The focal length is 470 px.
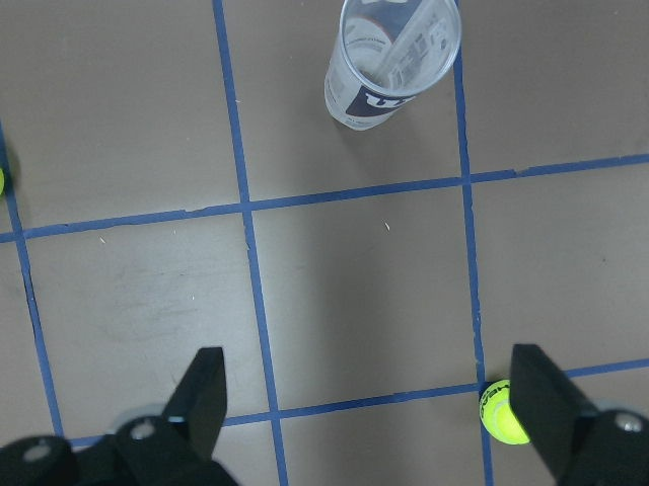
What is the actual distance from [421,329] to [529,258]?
0.145 m

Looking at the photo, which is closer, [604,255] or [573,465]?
[573,465]

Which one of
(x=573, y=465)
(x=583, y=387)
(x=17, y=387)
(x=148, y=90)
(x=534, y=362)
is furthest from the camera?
(x=583, y=387)

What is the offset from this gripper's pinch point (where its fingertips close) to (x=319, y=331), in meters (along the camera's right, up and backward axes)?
(-0.026, -0.062, -0.368)

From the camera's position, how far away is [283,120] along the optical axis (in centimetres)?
49.6

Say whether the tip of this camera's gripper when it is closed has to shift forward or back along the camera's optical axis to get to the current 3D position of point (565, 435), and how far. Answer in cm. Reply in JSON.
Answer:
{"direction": "back", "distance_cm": 4.9}

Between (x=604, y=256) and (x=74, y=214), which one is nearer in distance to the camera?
(x=74, y=214)

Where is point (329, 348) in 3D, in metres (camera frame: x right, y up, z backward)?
(-0.004, -0.121, -0.531)

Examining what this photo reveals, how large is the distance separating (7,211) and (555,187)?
58.5 cm

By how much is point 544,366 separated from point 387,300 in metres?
0.402

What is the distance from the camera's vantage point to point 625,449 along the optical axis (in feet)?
0.297

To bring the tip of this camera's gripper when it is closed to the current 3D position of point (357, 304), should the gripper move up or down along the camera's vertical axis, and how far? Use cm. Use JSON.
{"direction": "down", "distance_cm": 3.1}

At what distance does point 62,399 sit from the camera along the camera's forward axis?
520mm

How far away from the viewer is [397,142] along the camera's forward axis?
50.6cm

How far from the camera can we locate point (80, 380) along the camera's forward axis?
51.9 centimetres

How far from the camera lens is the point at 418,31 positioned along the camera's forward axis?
0.350m

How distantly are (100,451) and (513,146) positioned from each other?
50.3cm

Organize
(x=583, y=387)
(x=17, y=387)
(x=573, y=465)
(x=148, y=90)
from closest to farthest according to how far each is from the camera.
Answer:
(x=573, y=465)
(x=148, y=90)
(x=17, y=387)
(x=583, y=387)

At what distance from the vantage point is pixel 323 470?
548 mm

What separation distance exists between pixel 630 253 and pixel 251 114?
44.8 cm

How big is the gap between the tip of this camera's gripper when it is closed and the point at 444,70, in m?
0.219

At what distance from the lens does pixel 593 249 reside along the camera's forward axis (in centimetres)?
53.4

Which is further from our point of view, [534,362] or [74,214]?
[74,214]

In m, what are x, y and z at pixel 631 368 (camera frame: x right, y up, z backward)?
(0.350, -0.149, -0.555)

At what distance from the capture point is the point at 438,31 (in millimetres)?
325

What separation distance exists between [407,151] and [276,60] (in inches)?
6.53

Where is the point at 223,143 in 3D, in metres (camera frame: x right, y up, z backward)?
(-0.114, 0.103, -0.496)
